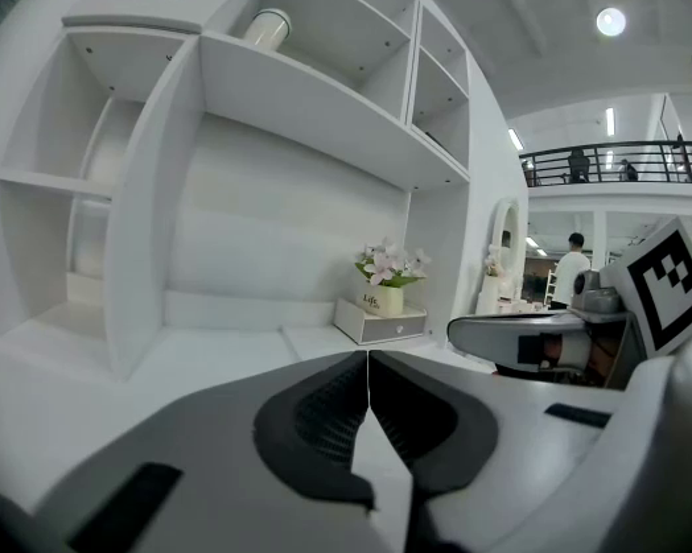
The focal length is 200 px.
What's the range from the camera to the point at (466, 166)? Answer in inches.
Estimated at 18.2 inches.

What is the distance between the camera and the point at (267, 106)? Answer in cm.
31.3 centimeters or so.

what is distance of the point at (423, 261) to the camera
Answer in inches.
It's 19.8 inches away.

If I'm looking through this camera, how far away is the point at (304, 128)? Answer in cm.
I'd say 38.6 centimeters.

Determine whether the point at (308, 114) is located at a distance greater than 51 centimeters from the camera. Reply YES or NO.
NO

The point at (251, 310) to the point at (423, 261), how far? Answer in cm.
My estimate is 45.2 centimeters.

